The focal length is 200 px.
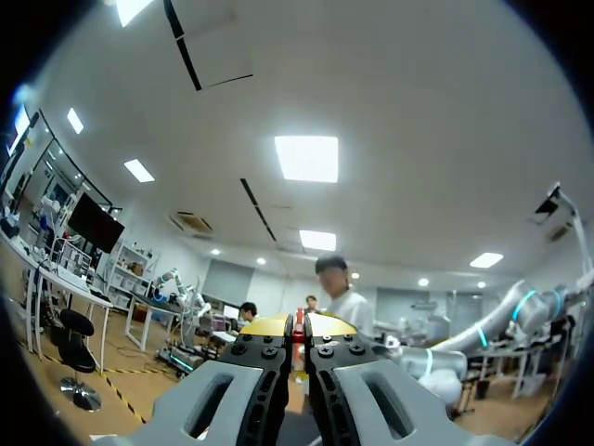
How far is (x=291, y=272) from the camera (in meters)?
5.315

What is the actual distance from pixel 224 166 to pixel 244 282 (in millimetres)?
4212

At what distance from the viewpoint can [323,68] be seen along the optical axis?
3.430ft

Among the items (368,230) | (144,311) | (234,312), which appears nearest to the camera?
(368,230)

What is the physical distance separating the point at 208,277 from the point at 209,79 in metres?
5.855

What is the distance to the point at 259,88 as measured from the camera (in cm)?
126.4

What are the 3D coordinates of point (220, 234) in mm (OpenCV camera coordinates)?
(-1829, 112, 4178)

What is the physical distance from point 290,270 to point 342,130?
4171 mm

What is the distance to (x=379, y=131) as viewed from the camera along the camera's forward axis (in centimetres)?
143.8

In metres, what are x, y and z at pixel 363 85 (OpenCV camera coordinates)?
(0.452, -1.052, 1.106)

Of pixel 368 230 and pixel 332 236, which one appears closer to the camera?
pixel 368 230

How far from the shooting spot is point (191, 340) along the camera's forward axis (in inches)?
88.10

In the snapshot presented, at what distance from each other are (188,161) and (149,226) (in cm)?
294.8

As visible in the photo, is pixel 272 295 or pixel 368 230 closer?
pixel 368 230

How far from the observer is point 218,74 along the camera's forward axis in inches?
44.91

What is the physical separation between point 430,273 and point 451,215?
84.23 inches

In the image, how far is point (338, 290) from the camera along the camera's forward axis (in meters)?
1.120

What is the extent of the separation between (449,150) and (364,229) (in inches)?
69.37

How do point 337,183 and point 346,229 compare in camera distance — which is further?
point 346,229

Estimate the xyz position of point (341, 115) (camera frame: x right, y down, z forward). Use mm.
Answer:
(323, -932, 1395)

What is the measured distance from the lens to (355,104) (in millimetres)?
1268

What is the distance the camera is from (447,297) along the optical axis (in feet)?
14.109

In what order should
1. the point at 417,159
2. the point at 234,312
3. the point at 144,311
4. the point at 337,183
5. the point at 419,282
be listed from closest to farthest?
the point at 417,159 < the point at 337,183 < the point at 144,311 < the point at 419,282 < the point at 234,312
